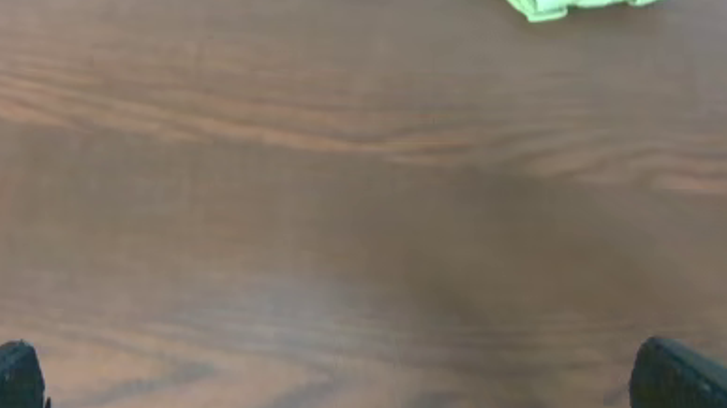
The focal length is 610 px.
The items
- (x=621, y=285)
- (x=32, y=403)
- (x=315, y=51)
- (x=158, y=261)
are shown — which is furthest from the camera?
(x=315, y=51)

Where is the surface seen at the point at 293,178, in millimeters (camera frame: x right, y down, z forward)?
(-56, -20, 476)

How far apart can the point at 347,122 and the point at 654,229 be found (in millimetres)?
260

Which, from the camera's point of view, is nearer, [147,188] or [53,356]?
[53,356]

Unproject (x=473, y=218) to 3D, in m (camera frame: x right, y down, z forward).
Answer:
(0.084, 0.010, 0.480)

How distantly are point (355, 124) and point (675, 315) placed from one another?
11.08 inches

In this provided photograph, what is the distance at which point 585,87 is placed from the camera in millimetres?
571

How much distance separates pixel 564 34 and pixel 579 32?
0.68 inches

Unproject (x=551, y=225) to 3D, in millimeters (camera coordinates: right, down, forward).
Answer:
(146, 16, 486)

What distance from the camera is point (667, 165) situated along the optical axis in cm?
53.5

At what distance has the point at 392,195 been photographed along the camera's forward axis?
48.0 centimetres

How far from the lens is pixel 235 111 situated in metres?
0.502

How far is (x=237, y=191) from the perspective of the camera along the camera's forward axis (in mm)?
463

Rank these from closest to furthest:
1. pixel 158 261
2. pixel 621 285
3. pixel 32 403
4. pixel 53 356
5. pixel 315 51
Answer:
pixel 32 403
pixel 53 356
pixel 158 261
pixel 621 285
pixel 315 51

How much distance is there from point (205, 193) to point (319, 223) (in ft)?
0.296

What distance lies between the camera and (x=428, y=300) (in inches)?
17.30

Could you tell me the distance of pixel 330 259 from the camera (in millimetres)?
445

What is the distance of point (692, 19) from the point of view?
2.113ft

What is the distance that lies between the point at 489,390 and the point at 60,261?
30.5cm

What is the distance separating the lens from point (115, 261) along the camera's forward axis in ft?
1.381

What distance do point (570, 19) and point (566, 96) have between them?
0.356 ft

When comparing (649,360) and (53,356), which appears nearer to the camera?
(649,360)
